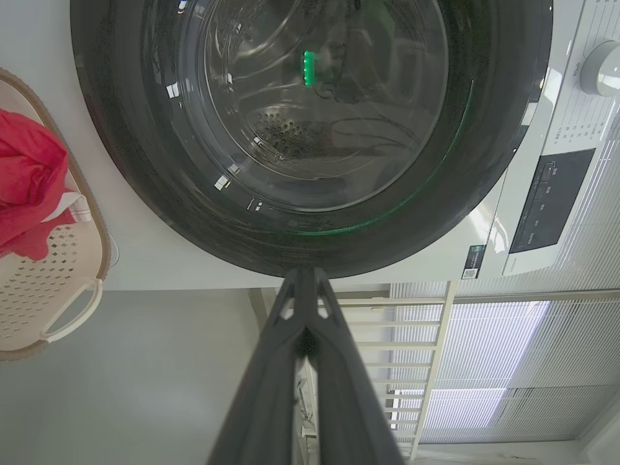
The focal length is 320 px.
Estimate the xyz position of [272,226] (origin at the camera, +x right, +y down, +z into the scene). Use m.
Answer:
(-0.049, -0.008, 0.418)

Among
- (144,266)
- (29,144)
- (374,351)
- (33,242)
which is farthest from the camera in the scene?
(374,351)

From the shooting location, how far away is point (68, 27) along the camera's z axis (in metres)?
0.33

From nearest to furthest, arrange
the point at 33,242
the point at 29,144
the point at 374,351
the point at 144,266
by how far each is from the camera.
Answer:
the point at 29,144, the point at 33,242, the point at 144,266, the point at 374,351

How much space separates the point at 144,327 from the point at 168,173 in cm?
56.2

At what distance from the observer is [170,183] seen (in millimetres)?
380

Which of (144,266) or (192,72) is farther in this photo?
(144,266)

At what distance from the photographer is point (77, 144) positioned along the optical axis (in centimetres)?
40.1

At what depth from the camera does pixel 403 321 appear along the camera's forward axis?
5.699 ft

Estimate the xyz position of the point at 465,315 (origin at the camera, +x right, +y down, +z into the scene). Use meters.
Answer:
(0.895, 0.479, 1.838)

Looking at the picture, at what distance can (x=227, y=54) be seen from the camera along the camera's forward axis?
0.36 metres

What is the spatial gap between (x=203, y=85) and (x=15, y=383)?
51.4cm

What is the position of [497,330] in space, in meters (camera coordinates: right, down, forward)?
(1.120, 0.589, 1.897)

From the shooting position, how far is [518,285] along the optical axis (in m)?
1.70

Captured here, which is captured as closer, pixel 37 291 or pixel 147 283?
pixel 37 291

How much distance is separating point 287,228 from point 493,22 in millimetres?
303

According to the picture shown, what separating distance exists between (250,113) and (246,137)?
0.03 metres

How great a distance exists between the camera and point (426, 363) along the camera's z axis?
1.80 m

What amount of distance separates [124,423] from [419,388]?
5.558 feet

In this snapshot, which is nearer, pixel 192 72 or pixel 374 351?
pixel 192 72

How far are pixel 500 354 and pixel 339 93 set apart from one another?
2.23 m

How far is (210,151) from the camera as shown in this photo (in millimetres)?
407

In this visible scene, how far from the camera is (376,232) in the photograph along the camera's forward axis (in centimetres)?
40.7
